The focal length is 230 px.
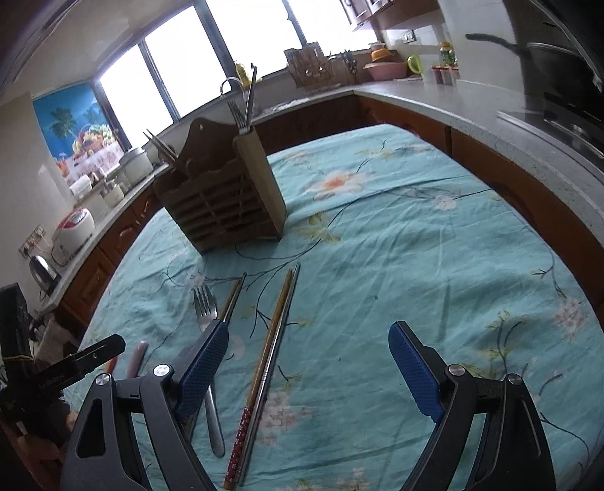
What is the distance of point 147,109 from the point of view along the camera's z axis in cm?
149.6

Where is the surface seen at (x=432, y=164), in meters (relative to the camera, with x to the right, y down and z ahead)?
(0.197, -0.148, 0.305)

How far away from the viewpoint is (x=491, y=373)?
0.107m

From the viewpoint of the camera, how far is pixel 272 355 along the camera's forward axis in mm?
182

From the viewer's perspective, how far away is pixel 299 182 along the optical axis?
39.8 cm

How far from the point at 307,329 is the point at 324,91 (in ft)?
5.409

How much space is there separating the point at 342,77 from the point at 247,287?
167.8 centimetres

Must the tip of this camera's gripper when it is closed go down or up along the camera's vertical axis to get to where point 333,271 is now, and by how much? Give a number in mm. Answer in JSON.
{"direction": "up", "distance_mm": 24}

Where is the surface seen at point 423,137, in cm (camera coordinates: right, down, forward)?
(32.9, -34.2, 53.2)

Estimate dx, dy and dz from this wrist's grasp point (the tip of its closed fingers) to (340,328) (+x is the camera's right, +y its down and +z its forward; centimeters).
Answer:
(2.6, 1.9, 5.1)

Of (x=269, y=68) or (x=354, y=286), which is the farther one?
(x=269, y=68)

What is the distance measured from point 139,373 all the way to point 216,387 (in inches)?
5.27

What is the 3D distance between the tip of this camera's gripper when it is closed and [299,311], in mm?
79

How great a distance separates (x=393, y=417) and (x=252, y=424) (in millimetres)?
102

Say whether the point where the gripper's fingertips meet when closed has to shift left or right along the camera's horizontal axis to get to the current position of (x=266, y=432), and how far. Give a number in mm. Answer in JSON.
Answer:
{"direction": "left", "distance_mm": 31}

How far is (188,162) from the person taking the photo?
0.236 m

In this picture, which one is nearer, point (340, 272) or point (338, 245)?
point (340, 272)

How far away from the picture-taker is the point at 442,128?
0.409 meters

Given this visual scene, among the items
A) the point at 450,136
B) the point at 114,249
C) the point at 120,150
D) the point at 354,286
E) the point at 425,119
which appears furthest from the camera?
the point at 120,150

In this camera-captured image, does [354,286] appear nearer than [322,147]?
Yes

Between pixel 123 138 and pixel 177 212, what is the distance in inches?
96.28

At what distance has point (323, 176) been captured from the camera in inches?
15.07

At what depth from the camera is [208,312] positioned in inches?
9.59

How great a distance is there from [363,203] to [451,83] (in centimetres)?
92.5

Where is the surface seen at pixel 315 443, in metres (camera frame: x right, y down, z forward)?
(0.006, 0.124, 0.121)

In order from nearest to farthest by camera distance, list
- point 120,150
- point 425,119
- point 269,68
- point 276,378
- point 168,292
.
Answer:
point 276,378 → point 168,292 → point 425,119 → point 269,68 → point 120,150

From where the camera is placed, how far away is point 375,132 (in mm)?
481
